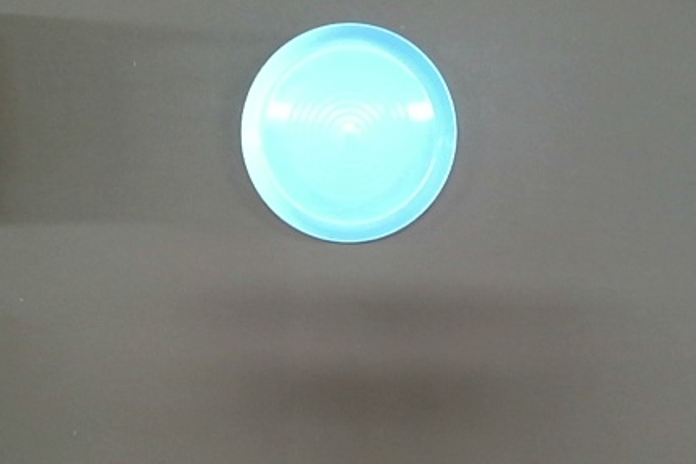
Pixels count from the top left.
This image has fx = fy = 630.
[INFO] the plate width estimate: 7 inches
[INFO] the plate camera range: 22 inches
